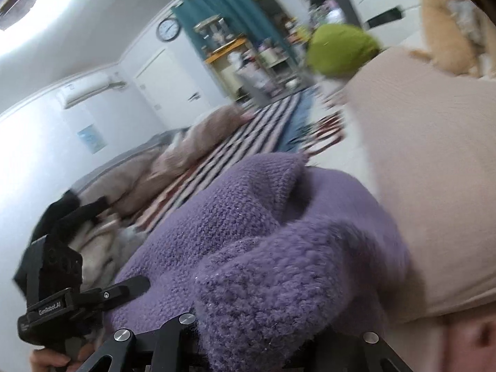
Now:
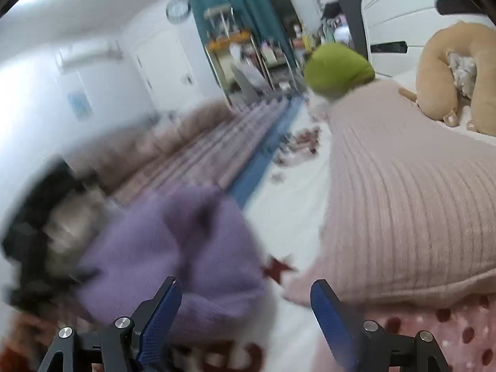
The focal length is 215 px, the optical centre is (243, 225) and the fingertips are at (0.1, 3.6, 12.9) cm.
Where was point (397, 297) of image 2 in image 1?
[492, 295]
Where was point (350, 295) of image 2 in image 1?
[441, 306]
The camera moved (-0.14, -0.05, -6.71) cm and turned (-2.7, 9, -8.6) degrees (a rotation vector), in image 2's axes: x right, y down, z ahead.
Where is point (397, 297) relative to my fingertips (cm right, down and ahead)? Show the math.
Same point in image 1: (492, 295)
Lens distortion: too large to triangulate
Depth ≈ 14.4 cm
Right of the camera ≈ 13.5 cm
Down from the camera ≈ 6.2 cm
Offset = (right, down, depth) − fingertips = (13.5, 6.2, 14.4) − (0.1, 3.6, 12.9) = (13.4, 2.6, 1.5) cm
Between the fingers? no
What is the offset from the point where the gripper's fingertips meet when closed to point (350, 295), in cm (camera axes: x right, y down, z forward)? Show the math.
Same point in image 1: (441, 306)
Lens distortion: too large to triangulate
Depth ≈ 17.2 cm
Right of the camera ≈ 9.8 cm
Down from the camera ≈ 6.4 cm
Offset = (right, down, depth) − fingertips = (9.8, 6.4, 17.2) − (0.1, 3.6, 12.9) = (9.7, 2.8, 4.3) cm
Between the fingers? no
